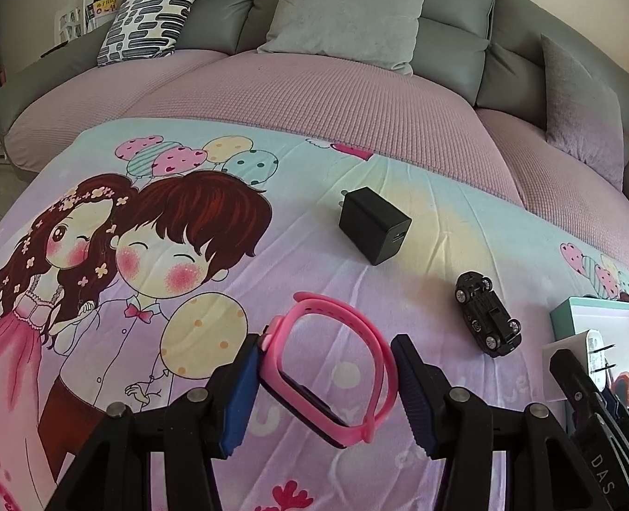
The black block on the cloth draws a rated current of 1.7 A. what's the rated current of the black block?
1.7 A
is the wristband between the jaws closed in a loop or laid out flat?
It's closed in a loop.
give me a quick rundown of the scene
A black two-jaw gripper is over a pastel cloth printed with a cartoon couple and balloons, with a pink wristband between its jaws. A black block and a small black toy vehicle lie on the cloth, and there's a box with some items at the right edge. Behind is a grey sofa with pink covers and a few cushions.
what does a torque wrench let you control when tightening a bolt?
How much torque is applied
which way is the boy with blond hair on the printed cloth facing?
The boy on the cloth has dark reddish-brown hair, not blond, and his face is turned toward the girl on the left.
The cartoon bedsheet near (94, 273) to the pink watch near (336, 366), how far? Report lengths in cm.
21.5
